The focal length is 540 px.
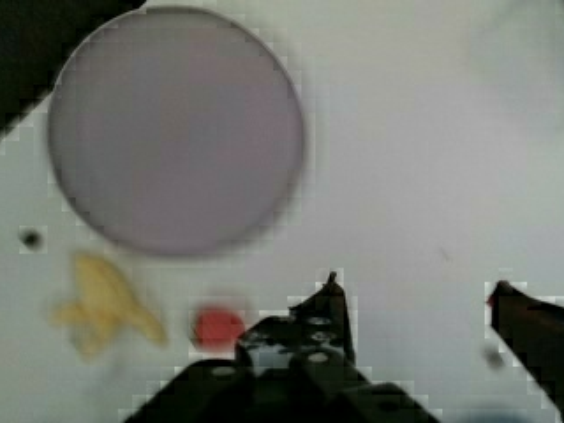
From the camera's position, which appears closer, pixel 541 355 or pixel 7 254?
pixel 541 355

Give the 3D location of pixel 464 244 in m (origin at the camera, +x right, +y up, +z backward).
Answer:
(0.176, -0.032, -0.517)

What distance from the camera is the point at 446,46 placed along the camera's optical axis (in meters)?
0.525

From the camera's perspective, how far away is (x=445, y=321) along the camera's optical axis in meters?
0.516

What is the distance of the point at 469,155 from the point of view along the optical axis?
0.520 m

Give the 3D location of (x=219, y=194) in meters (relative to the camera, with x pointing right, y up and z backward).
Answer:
(-0.059, 0.016, -0.515)

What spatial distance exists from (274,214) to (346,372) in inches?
16.47

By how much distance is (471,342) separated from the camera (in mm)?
514

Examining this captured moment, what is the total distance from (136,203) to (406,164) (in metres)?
0.258

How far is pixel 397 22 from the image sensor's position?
1.730 feet

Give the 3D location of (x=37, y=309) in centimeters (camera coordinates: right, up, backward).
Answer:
(-23.1, -9.3, -53.5)

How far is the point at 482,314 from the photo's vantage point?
1.688ft

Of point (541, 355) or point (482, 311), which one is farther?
point (482, 311)

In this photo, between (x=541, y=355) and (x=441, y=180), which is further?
(x=441, y=180)

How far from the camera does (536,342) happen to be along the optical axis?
0.149m

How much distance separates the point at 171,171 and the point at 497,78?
32.6 centimetres

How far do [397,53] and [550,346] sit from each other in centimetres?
43.3

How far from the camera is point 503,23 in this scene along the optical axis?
0.522 meters

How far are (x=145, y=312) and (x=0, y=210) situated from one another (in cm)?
16.7

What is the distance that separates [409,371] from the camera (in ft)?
1.693

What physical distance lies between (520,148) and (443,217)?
10.1cm
